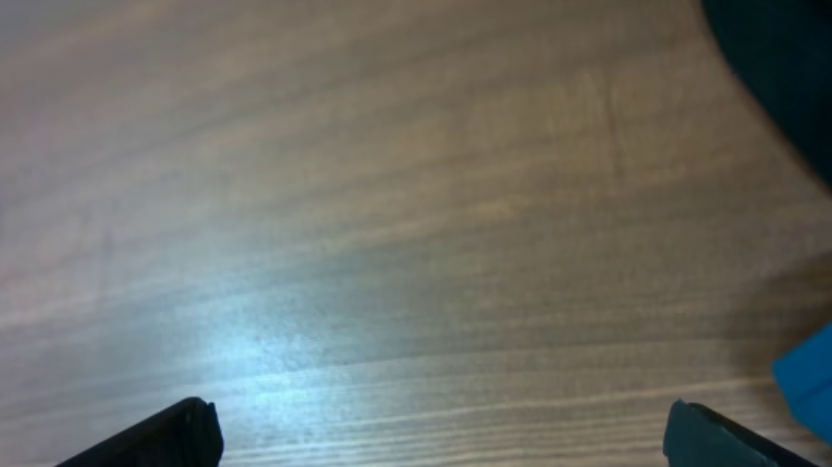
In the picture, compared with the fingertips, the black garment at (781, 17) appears higher.
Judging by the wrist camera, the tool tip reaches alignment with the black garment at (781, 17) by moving up.
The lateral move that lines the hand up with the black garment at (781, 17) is 20.5 cm to the right.
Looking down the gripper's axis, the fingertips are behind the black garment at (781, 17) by 25.5 cm.
